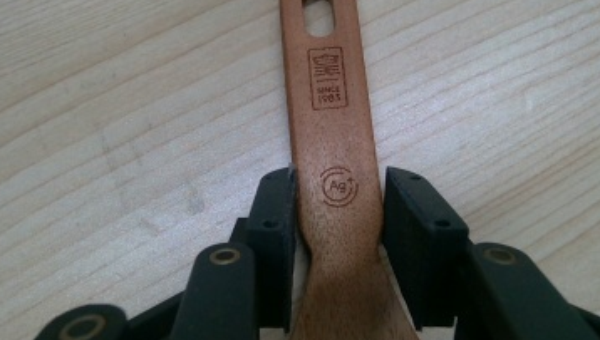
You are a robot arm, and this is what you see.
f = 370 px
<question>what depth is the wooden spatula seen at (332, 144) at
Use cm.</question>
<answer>Looking through the camera, the wooden spatula seen at (332, 144) is about 9.5 centimeters away.</answer>
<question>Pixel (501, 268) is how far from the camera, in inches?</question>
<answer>In this image, the depth of pixel (501, 268) is roughly 2.5 inches.</answer>
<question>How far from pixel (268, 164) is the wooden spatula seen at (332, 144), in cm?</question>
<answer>The Euclidean distance from the wooden spatula seen at (332, 144) to pixel (268, 164) measures 2.9 centimeters.</answer>
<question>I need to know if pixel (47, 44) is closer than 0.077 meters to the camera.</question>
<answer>No</answer>
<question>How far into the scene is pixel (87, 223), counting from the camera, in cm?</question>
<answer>Pixel (87, 223) appears at a camera distance of 11.6 centimeters.</answer>
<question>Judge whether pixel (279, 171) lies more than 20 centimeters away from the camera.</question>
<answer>No</answer>
